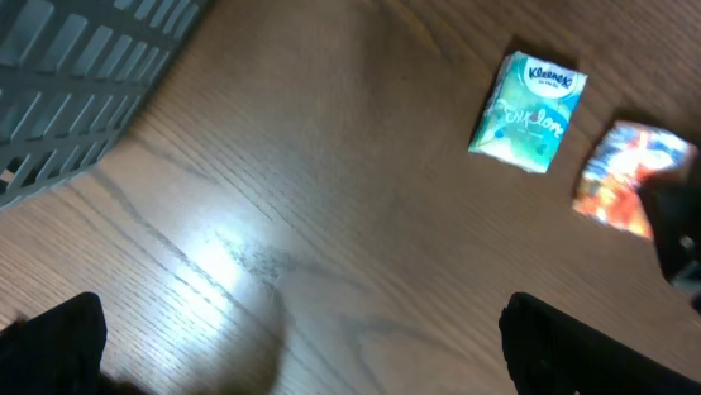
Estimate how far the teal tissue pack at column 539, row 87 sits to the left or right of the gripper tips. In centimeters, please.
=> I'd say 16.5 cm right.
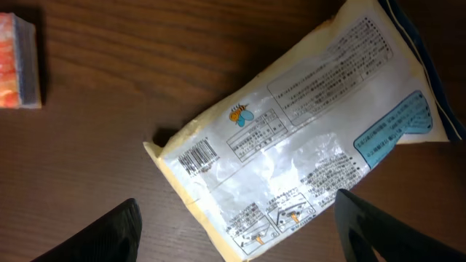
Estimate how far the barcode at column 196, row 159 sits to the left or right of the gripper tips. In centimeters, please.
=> I'd say 2.5 cm left.
